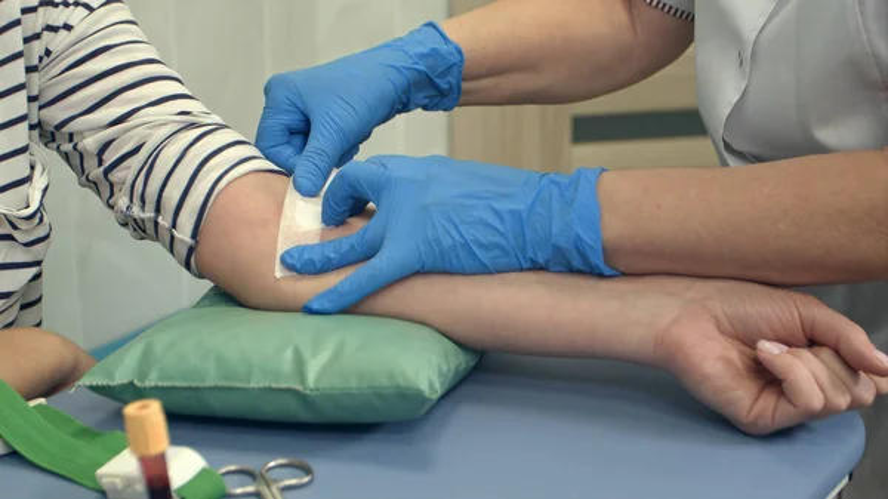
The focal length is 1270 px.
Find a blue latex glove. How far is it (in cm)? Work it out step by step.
Position in the image: (453, 224)
Edge pixels: (281, 256), (598, 212)
Apparent span = sqrt((598 - 281)**2 + (256 - 212)**2) = 320 px
Real span ~ 19.5 cm
Depth = focal length * real span / apparent span = 1270 * 19.5 / 320 = 77.4 cm
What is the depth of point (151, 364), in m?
0.72
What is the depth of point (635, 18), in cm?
94.9
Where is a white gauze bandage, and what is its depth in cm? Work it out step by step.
Position in the image: (299, 224)
Edge pixels: (277, 277), (333, 171)
Apparent span = sqrt((333 - 277)**2 + (277 - 171)**2) = 120 px
Real span ~ 7.8 cm
Depth = focal length * real span / apparent span = 1270 * 7.8 / 120 = 82.5 cm
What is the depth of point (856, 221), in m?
0.70
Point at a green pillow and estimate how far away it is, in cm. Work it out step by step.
Position in the image: (283, 366)
Edge pixels: (99, 363), (469, 369)
Apparent span = sqrt((469 - 99)**2 + (369 - 363)**2) = 370 px
Real span ~ 20.8 cm
Depth = focal length * real span / apparent span = 1270 * 20.8 / 370 = 71.4 cm
